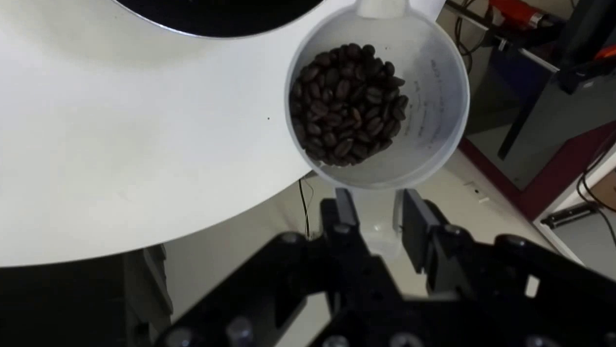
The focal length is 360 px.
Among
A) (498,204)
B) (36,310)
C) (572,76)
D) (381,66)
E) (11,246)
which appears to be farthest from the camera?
(498,204)

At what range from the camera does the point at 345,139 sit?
20.3 centimetres

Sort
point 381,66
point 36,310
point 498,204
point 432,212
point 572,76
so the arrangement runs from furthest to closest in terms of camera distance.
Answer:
point 498,204, point 36,310, point 572,76, point 381,66, point 432,212

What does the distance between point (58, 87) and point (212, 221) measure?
1.059ft

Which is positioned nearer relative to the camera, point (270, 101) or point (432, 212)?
point (432, 212)

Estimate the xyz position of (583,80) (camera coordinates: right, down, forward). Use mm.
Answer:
(301, -101, 392)

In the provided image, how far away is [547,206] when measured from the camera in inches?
64.77

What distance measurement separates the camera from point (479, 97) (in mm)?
1891

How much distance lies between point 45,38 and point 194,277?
3.671 feet

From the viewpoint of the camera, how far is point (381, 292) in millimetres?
90

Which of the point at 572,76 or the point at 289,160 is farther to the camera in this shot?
the point at 289,160

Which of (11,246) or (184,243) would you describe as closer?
(11,246)

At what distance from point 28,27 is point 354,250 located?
378mm

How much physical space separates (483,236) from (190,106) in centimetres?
154.8

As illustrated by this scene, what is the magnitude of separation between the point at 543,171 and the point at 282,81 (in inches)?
64.72

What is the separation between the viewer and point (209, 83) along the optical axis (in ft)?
1.43

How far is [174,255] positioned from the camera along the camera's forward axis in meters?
1.36

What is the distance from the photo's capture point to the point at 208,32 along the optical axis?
0.31 metres

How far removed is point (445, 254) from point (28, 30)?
15.72 inches

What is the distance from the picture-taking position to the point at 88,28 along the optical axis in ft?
1.14

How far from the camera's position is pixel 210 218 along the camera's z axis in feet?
2.03

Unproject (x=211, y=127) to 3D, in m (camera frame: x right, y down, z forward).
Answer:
(-0.130, -0.062, 0.483)

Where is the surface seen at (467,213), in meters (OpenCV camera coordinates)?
(0.753, 0.188, 1.697)
